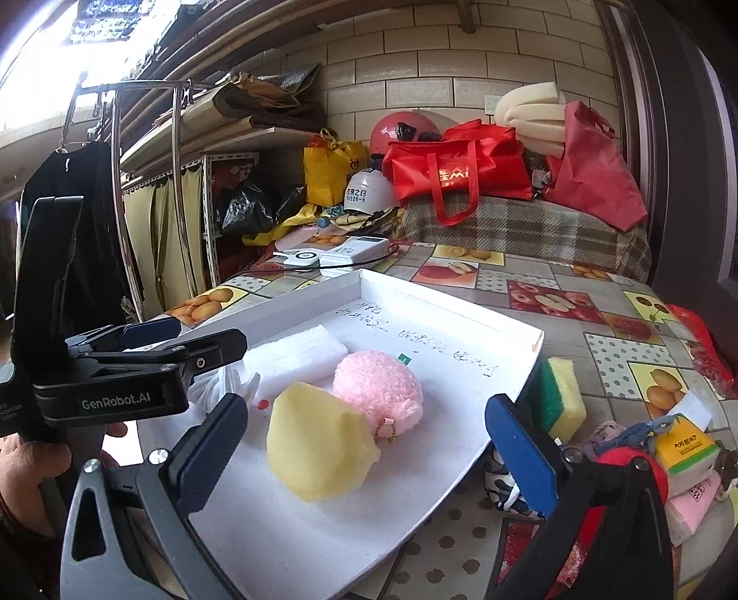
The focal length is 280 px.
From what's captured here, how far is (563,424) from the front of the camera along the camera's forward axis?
148 mm

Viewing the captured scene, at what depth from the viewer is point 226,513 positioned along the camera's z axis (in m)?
0.12

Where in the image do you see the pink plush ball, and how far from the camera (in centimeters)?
[378, 388], 17.1 centimeters

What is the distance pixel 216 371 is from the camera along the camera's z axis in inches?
7.40

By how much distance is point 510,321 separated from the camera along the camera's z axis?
0.804 feet

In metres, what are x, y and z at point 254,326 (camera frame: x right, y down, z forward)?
(-0.119, 0.014, 0.289)

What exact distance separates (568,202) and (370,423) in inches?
29.62

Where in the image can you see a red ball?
(661, 477)

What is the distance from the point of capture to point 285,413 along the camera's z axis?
0.13m

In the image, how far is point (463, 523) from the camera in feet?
0.41

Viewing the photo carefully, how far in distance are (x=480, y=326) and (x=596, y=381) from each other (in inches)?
5.62

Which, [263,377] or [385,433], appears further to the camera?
[263,377]

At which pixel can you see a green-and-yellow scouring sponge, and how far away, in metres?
(561, 397), 0.155 metres

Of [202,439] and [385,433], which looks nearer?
[202,439]

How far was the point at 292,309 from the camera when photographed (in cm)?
31.9

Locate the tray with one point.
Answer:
(531, 351)

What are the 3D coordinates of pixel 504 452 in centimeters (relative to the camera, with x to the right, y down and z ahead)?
(5.0, 5.0, 8.4)

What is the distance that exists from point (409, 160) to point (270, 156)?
755 mm

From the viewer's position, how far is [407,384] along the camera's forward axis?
17.6cm

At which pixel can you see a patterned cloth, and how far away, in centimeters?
(503, 485), 12.1 centimeters

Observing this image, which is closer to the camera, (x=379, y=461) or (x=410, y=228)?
(x=379, y=461)

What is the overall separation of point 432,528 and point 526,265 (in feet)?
1.75
